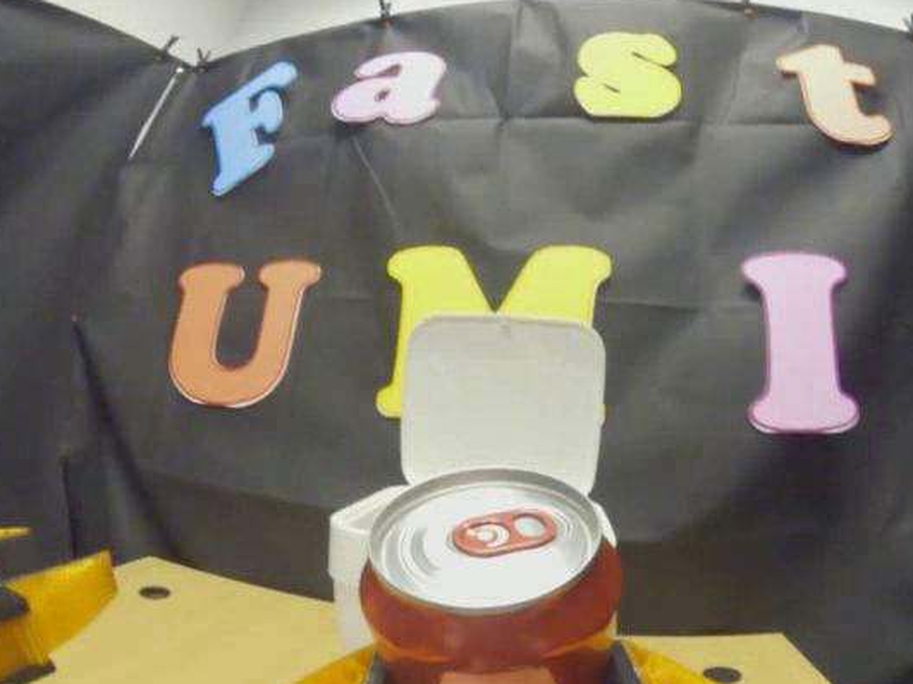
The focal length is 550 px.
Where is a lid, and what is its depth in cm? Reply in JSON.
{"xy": [499, 370], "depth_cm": 52.1}
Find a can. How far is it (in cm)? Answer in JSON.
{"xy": [490, 576], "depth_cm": 10.4}
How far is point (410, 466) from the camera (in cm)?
53.3
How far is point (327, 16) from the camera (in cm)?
100.2
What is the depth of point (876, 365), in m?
0.68
